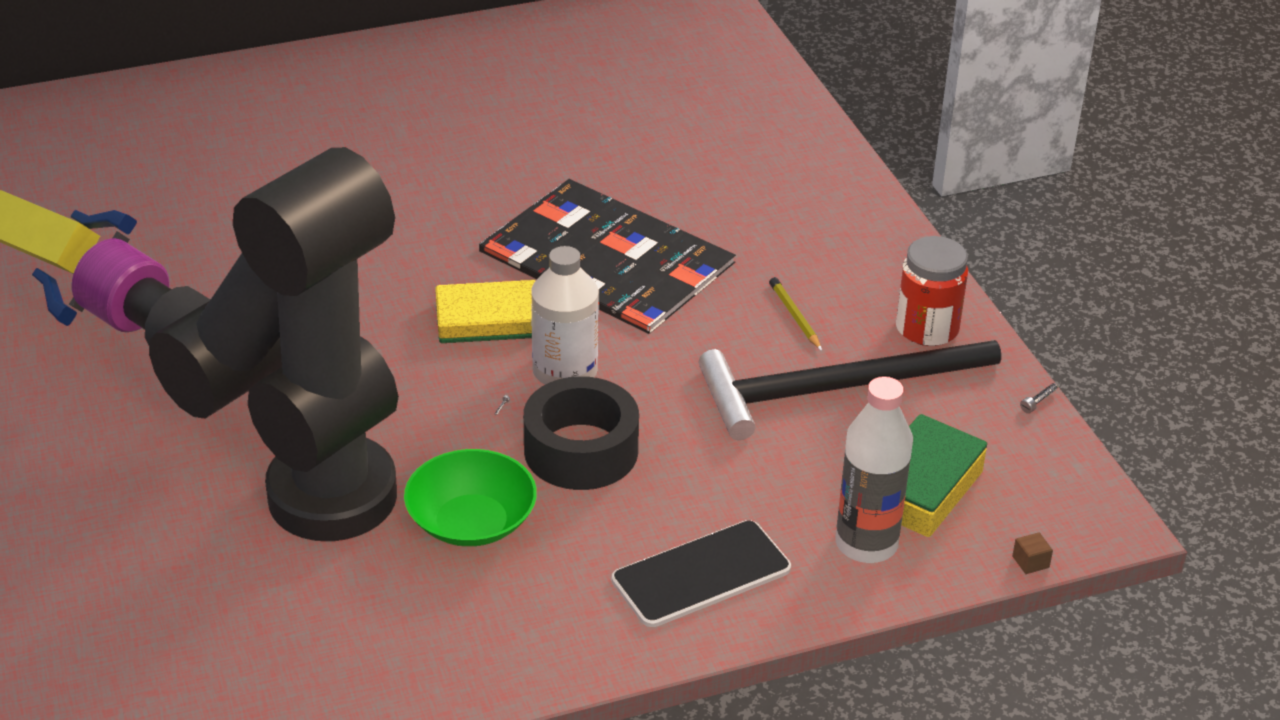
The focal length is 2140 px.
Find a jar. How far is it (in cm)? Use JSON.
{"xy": [932, 291], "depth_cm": 215.7}
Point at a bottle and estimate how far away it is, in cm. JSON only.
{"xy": [875, 476], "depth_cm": 189.6}
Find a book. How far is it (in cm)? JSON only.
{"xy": [613, 252], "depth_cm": 230.5}
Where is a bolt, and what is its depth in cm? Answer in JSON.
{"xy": [1031, 402], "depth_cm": 212.3}
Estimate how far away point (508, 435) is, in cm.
209.0
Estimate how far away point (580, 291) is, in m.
2.085
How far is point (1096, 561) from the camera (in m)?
1.973
